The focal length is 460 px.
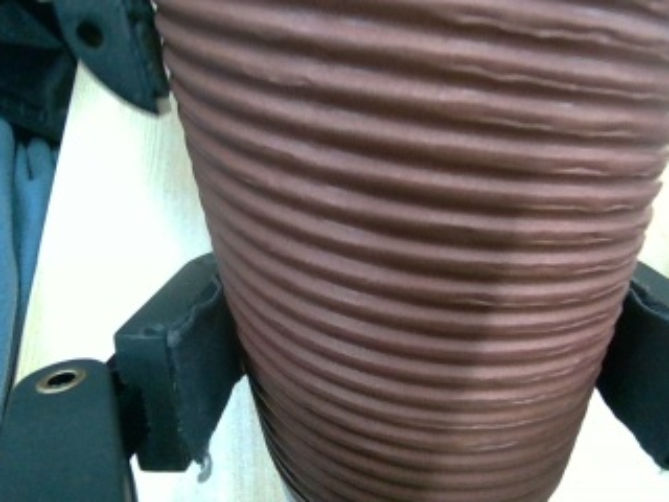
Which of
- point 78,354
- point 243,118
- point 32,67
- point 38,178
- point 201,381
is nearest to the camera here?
point 243,118

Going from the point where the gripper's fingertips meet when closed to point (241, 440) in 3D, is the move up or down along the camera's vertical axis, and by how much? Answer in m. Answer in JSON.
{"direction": "down", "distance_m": 0.059}

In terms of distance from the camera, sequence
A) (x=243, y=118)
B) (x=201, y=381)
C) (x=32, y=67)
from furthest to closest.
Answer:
(x=32, y=67)
(x=201, y=381)
(x=243, y=118)

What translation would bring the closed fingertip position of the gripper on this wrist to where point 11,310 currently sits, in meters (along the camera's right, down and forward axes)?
(-0.143, 0.017, 0.075)

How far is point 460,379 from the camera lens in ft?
0.18

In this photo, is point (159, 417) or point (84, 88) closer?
point (159, 417)

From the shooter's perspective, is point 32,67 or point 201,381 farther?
point 32,67

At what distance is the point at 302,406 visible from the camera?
0.07 m

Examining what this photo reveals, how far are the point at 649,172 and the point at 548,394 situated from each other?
0.03 m

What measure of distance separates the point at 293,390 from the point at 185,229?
15.4cm

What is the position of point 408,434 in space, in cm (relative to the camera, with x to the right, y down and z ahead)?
(1.0, 2.5, 6.1)

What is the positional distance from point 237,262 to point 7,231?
0.19 metres

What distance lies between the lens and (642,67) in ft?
0.14

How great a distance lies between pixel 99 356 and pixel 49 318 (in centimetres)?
3.0

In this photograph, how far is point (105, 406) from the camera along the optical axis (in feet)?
0.19

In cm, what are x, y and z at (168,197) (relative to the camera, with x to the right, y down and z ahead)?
(-7.5, -2.4, 21.4)

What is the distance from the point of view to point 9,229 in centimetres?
20.5

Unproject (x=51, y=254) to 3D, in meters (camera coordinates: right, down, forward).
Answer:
(-0.121, 0.001, 0.205)

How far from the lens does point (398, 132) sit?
43 millimetres

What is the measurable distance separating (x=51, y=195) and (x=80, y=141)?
1.30 inches

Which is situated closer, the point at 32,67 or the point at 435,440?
the point at 435,440

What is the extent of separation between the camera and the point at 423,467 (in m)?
0.06

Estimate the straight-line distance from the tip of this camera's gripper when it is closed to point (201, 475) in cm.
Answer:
9.8

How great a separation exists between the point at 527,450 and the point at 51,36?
35.3cm

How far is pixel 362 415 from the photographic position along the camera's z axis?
0.201ft

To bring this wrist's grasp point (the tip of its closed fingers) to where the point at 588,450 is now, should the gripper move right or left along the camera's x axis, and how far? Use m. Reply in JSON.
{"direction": "right", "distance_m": 0.067}

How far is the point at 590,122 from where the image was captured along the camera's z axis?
0.04 m
